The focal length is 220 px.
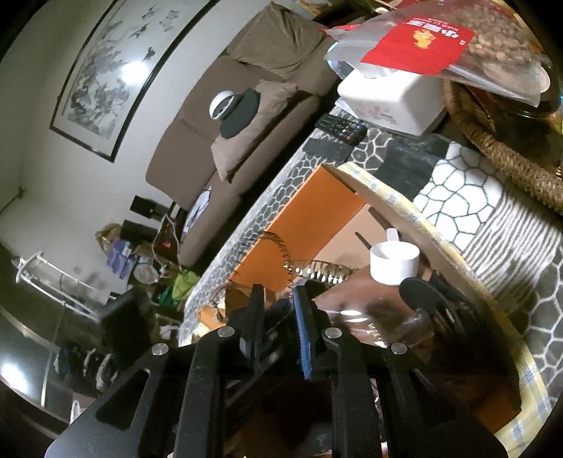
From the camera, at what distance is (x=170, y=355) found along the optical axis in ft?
0.218

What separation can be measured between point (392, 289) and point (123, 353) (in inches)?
7.78

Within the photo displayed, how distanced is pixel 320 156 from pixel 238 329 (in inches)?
16.71

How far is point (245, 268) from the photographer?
1.042ft

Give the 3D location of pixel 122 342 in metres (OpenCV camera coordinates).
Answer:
(-0.082, 0.058, 0.082)

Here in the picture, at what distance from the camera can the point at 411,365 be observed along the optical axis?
56 millimetres

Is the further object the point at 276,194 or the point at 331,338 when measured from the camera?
the point at 276,194

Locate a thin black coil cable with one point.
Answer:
(279, 241)

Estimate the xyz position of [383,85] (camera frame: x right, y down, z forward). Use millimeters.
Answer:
(143, -200, 215)

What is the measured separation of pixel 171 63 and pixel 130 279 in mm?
1899

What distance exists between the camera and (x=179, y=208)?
174.7 centimetres

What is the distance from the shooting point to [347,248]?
0.283 m

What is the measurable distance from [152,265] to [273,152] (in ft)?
4.546

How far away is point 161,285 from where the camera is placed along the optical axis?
1720mm

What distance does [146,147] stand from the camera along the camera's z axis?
4.809ft

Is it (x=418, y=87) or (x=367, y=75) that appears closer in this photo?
(x=418, y=87)

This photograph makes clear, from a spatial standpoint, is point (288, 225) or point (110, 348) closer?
point (110, 348)

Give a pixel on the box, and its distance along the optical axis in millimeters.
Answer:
(310, 215), 285 millimeters

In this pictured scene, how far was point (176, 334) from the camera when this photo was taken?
1221 mm
